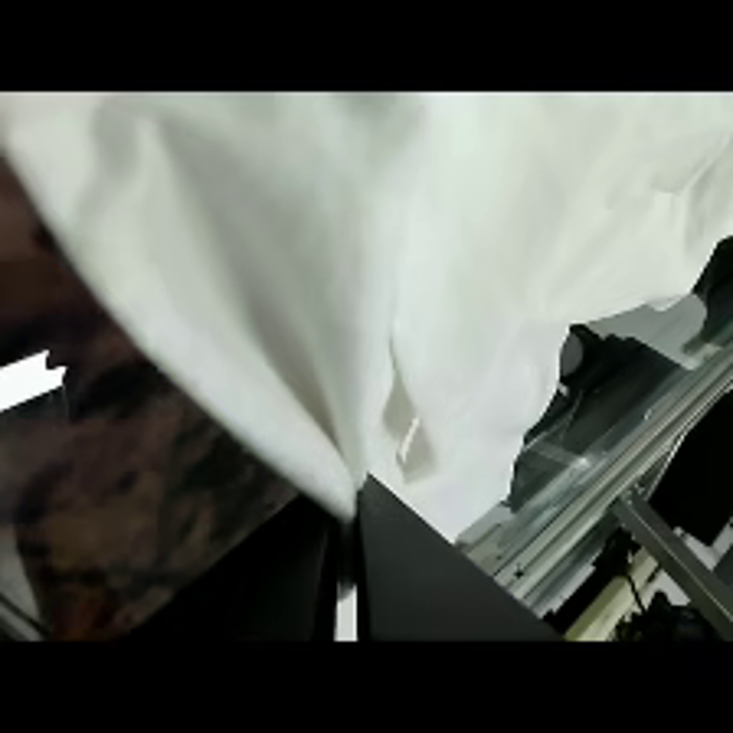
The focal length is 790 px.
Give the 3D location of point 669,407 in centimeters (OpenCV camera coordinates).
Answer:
(28.6, 2.4, 68.8)

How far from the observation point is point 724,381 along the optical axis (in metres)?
0.756

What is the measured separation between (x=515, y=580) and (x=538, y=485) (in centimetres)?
7.0

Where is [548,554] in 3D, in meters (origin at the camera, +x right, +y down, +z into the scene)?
(0.148, 0.126, 0.565)

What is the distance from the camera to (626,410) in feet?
2.053

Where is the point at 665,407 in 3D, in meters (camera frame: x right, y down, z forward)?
(0.281, 0.024, 0.681)

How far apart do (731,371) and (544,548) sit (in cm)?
33.6

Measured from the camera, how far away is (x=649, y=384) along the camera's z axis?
2.098ft

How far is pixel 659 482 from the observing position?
0.779 meters

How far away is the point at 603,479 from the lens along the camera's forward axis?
2.034 feet

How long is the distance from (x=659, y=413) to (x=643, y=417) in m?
0.032

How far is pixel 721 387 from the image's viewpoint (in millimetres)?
753

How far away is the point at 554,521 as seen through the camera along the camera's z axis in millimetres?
564

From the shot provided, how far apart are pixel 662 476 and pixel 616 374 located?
0.234 m

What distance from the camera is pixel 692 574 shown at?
0.606 meters

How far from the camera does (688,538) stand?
786 mm

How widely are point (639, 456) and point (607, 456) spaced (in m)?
0.059
